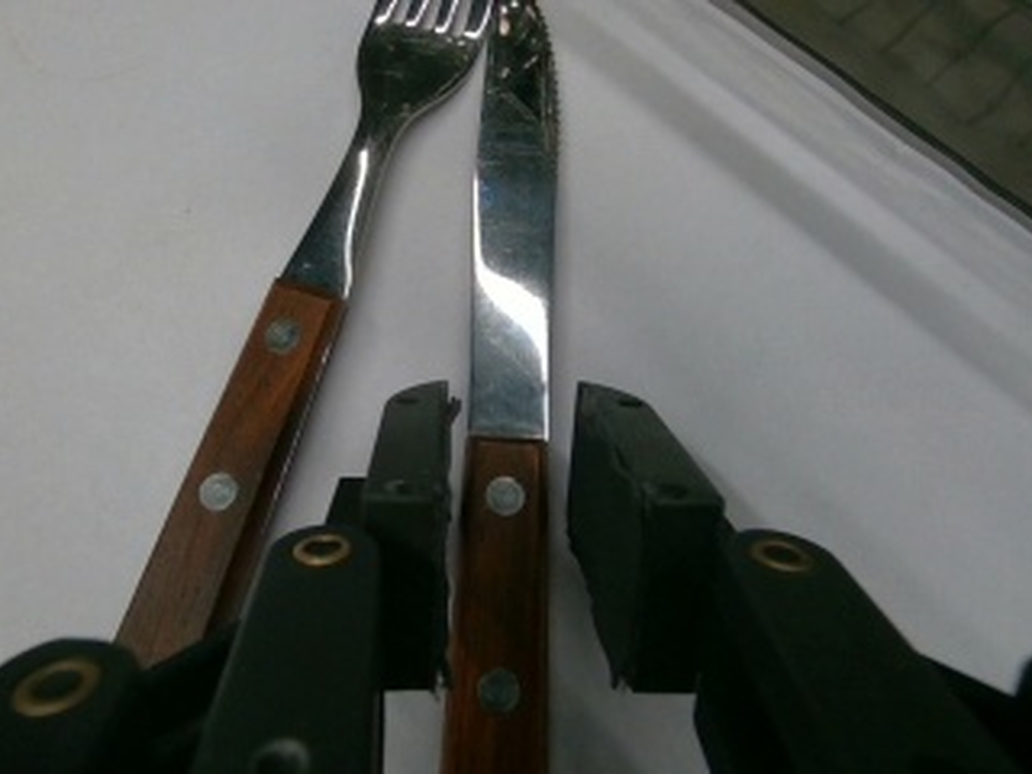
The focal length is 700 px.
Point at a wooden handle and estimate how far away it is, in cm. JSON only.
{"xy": [208, 556], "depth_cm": 10.5}
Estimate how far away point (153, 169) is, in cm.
13.5
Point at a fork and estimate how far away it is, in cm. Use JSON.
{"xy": [424, 33], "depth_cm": 14.1}
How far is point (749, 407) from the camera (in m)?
0.118
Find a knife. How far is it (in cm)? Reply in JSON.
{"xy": [495, 701], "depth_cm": 8.2}
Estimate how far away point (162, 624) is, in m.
0.099
